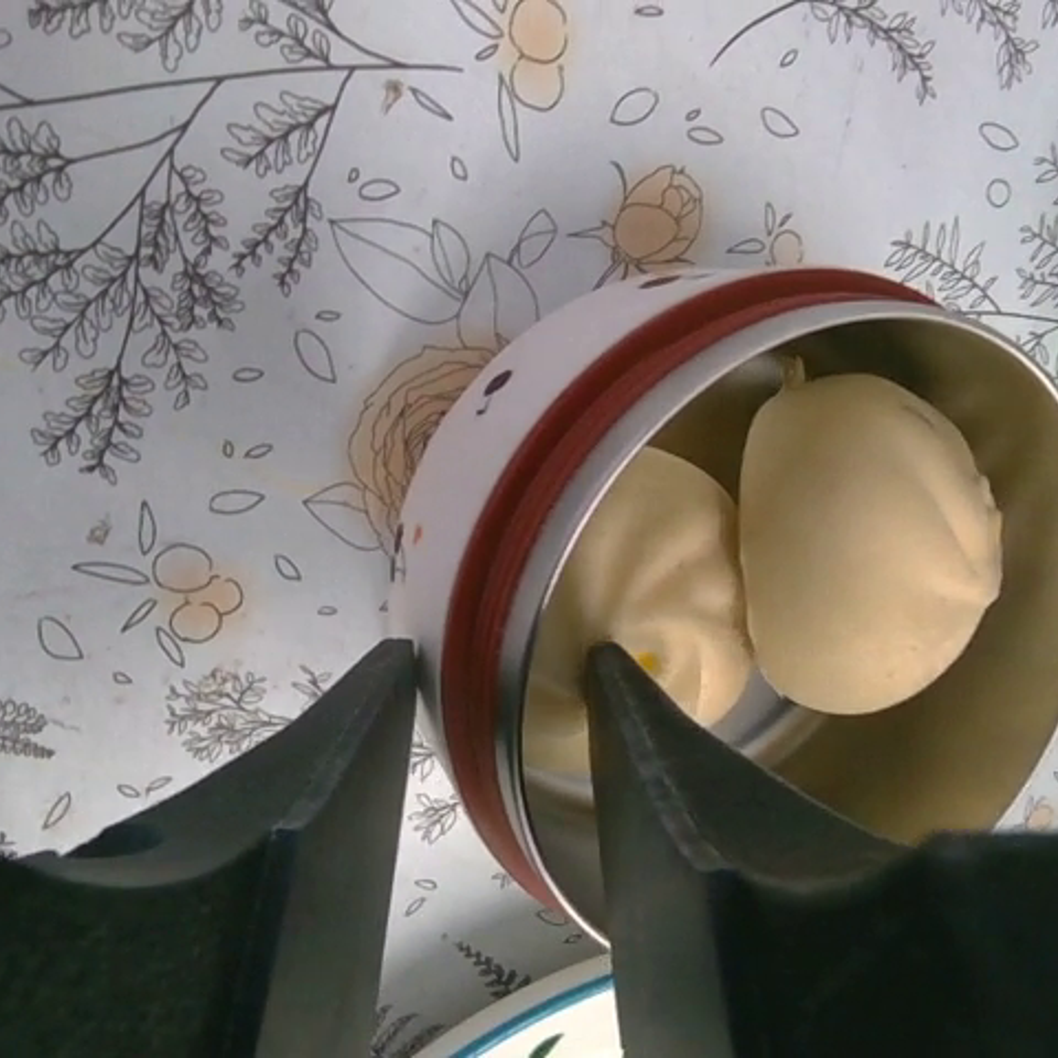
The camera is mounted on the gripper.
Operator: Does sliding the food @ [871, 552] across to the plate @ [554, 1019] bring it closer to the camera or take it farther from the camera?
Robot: Farther.
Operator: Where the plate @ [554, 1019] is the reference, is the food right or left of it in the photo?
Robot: Right.
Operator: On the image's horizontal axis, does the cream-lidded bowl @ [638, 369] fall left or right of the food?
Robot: Left.
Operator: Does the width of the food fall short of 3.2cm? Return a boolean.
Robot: False
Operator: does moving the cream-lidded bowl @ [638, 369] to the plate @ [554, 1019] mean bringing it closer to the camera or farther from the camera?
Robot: Farther.
